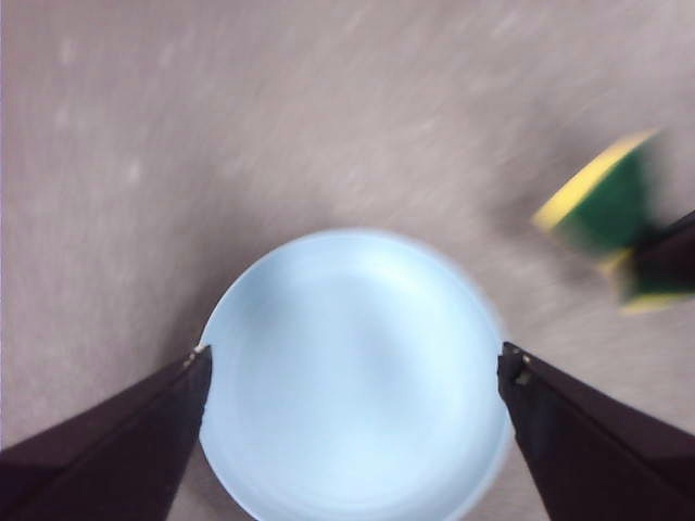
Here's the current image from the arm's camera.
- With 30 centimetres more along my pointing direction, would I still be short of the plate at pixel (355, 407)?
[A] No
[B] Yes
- [A]
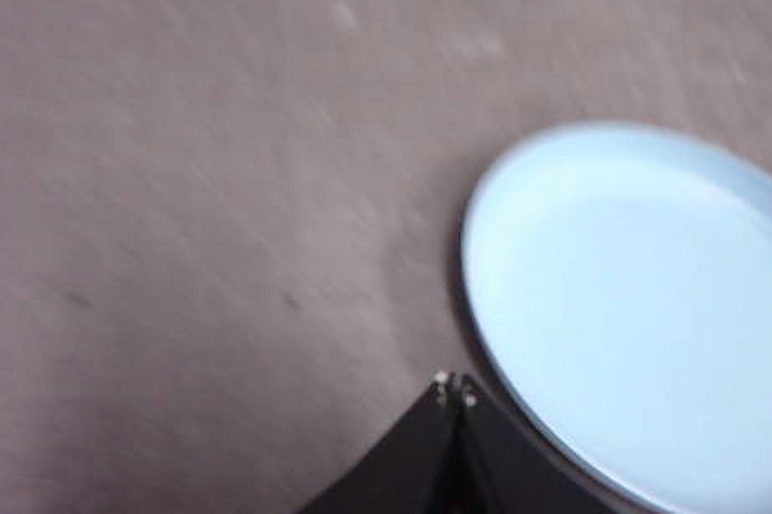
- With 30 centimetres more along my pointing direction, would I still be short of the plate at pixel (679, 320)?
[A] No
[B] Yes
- [A]
